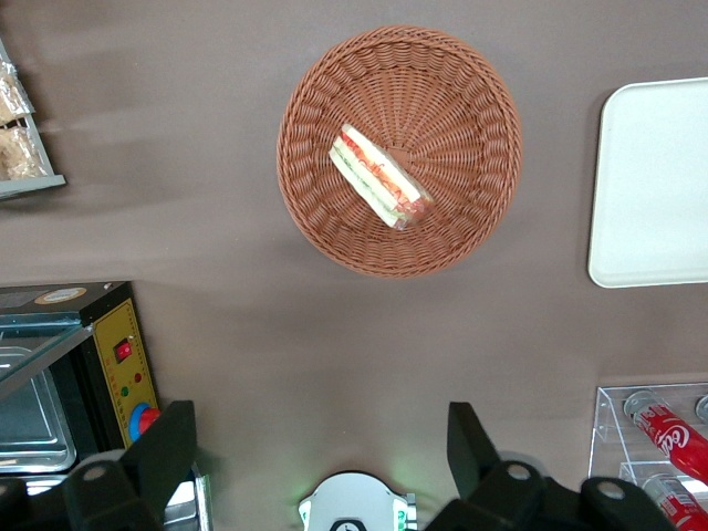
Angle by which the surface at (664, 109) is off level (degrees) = 1 degree
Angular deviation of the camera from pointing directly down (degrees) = 18 degrees
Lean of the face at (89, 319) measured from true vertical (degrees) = 1 degree
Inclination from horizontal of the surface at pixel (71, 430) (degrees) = 2 degrees
